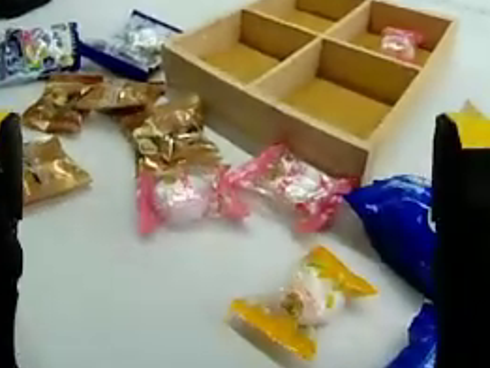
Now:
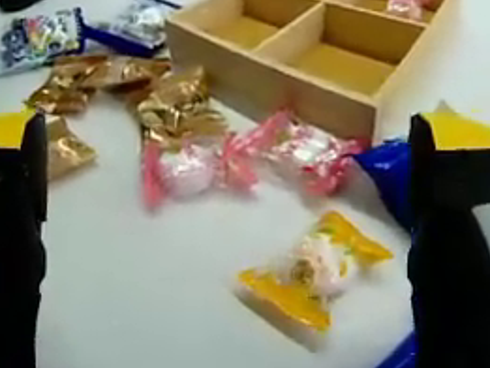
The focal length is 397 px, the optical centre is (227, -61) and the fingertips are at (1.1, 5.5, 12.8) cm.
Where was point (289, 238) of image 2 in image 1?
[280, 271]
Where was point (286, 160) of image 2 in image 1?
[278, 196]
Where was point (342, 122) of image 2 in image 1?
[335, 162]
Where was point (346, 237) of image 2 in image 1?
[334, 273]
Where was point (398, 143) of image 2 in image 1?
[388, 185]
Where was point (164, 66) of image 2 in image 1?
[159, 90]
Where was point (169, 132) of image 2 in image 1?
[164, 160]
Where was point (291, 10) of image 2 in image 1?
[288, 42]
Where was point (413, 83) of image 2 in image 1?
[407, 125]
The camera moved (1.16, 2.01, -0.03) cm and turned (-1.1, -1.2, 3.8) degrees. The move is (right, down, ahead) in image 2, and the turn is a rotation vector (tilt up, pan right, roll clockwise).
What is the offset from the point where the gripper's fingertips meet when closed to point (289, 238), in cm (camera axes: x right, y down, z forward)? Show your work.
Same point in image 1: (280, 271)
Lens distortion: too large to triangulate
Depth by eye ≈ 16.9 cm
Right of the camera ≈ 3.3 cm
Down from the camera ≈ 16.2 cm
From the fingertips = (right, down, depth) - fingertips = (3.3, 16.2, 16.9) - (1.1, 5.5, 12.8) = (2.2, 10.7, 4.1) cm
Between the fingers? no
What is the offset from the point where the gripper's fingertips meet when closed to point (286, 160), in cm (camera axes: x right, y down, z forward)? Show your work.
Same point in image 1: (278, 196)
Lens distortion: too large to triangulate
Depth by eye ≈ 20.7 cm
Right of the camera ≈ 3.5 cm
Down from the camera ≈ 13.1 cm
From the fingertips = (right, down, depth) - fingertips = (3.5, 13.1, 20.7) - (1.1, 5.5, 12.8) = (2.4, 7.6, 7.9) cm
Between the fingers? no
